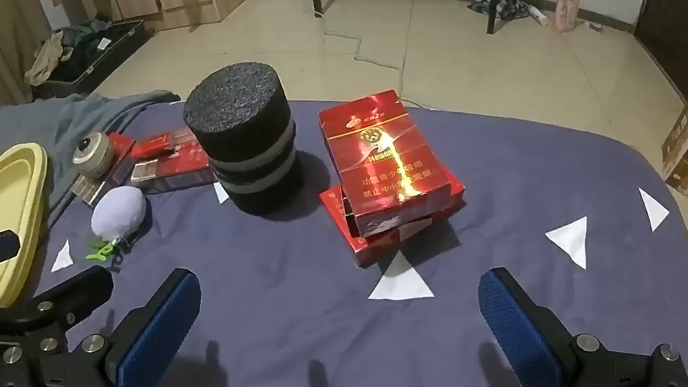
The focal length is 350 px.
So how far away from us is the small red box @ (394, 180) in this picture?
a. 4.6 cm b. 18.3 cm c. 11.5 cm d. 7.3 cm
b
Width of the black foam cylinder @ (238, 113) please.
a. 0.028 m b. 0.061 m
b
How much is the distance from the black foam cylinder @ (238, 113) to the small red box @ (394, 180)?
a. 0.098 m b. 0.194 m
a
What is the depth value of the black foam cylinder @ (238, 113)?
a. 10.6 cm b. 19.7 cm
b
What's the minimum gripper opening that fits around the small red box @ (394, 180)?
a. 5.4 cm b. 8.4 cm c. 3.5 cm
a
